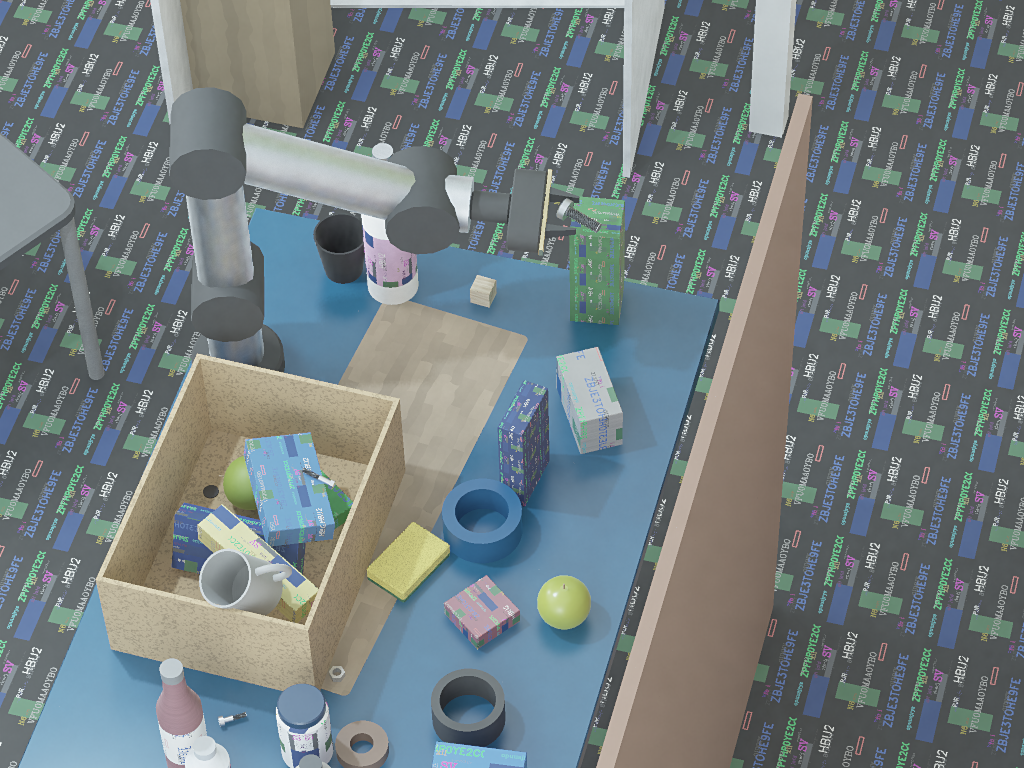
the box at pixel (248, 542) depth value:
4.40 metres
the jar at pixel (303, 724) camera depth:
4.22 metres
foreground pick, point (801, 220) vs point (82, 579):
Point (801, 220)
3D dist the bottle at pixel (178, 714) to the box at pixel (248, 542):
0.31 metres
